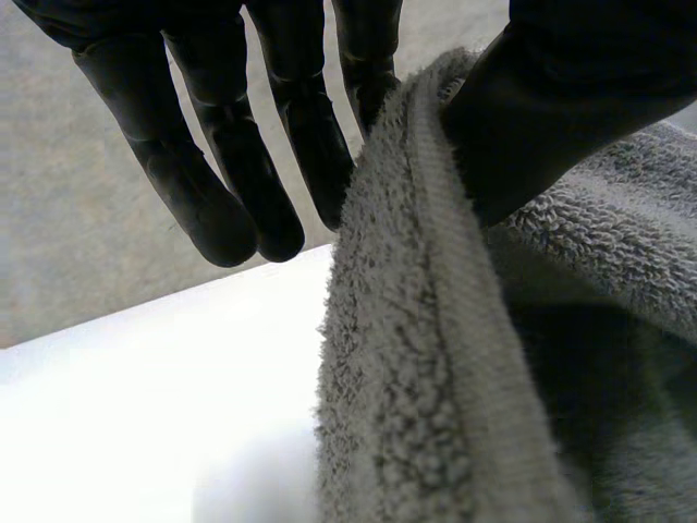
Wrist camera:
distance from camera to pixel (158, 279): 64.0 centimeters
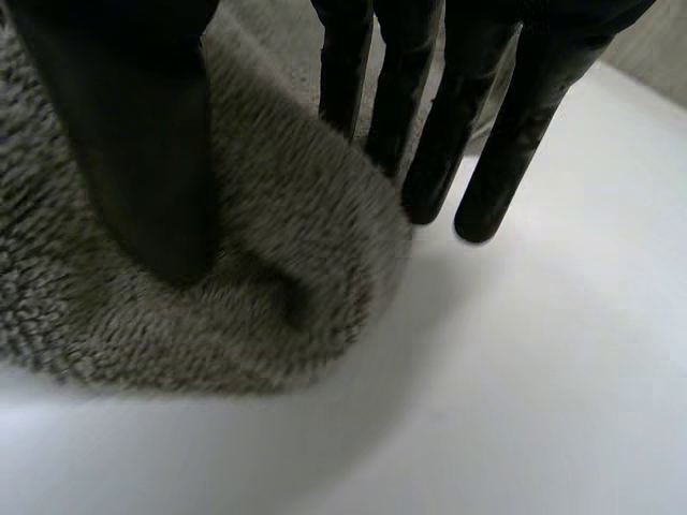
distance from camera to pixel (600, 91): 53.8 centimeters
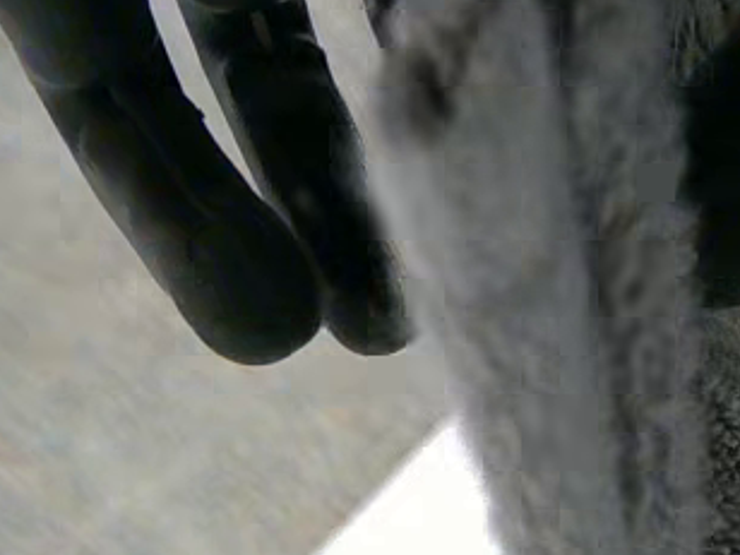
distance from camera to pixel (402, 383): 71.3 centimeters
